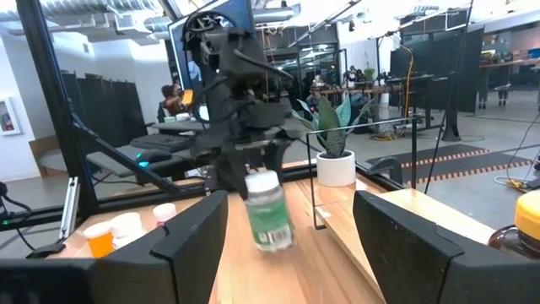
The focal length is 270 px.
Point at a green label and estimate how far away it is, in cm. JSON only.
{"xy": [270, 221], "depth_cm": 39.9}
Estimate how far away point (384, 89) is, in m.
4.36
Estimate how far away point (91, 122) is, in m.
3.93
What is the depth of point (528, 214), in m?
0.16
